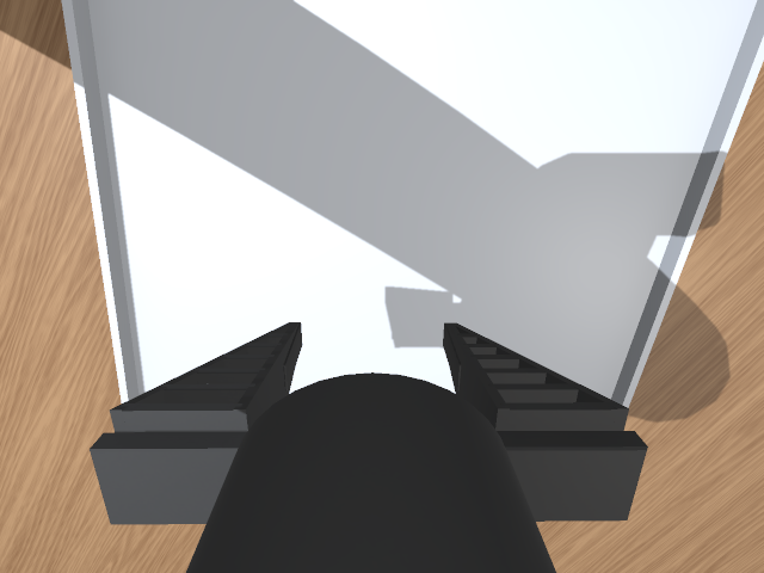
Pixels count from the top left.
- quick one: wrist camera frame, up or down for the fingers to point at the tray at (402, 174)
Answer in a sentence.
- To be aimed dead at the tray at (402, 174), I should move in my camera view up.
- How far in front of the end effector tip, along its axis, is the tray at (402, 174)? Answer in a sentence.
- The forward distance from the fingertips along the gripper's pointing direction to the tray at (402, 174) is 8.2 centimeters.
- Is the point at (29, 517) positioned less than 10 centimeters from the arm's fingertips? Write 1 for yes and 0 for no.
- 0
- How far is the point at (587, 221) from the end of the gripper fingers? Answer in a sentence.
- Distance from the claw tips to the point at (587, 221) is estimated at 14.3 centimeters.
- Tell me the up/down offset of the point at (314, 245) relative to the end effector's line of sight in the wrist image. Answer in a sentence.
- Seen from the wrist camera, the point at (314, 245) sits off the gripper axis vertically, at 1.1 centimeters up.
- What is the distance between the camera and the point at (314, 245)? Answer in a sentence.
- Relative to the camera, the point at (314, 245) sits at a depth of 23.2 centimeters.
